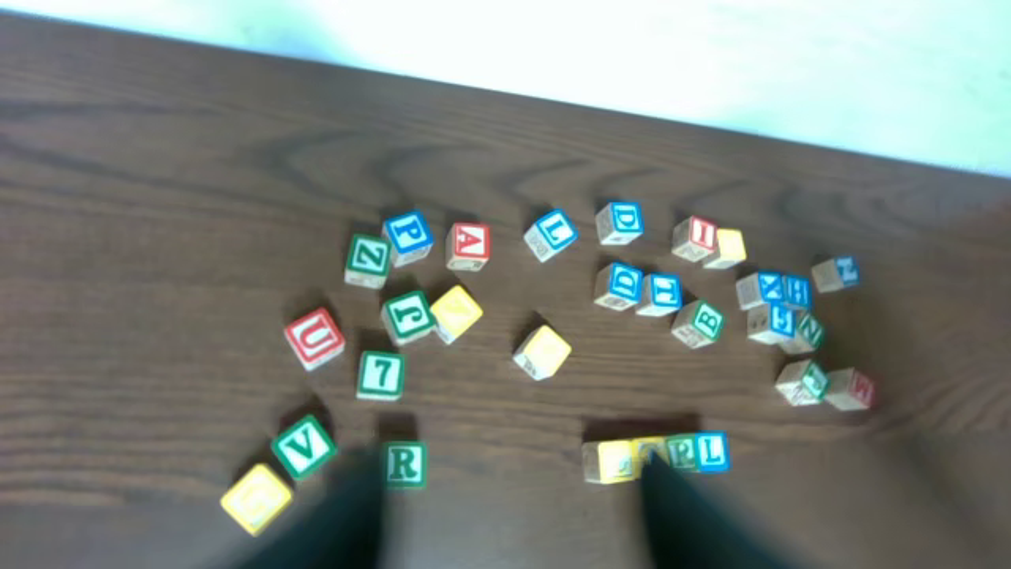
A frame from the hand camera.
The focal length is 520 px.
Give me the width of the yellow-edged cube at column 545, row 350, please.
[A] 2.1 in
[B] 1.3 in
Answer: [B] 1.3 in
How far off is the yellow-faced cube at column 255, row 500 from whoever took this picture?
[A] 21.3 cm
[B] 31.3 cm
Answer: [B] 31.3 cm
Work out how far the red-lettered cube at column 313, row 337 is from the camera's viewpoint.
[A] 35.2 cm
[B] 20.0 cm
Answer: [A] 35.2 cm
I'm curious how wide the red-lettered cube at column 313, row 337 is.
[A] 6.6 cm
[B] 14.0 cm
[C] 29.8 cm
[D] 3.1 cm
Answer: [D] 3.1 cm
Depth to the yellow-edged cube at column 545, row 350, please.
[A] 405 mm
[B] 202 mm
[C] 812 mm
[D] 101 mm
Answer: [A] 405 mm
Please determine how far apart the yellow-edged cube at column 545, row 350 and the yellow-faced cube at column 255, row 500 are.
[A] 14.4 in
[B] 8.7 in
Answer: [B] 8.7 in
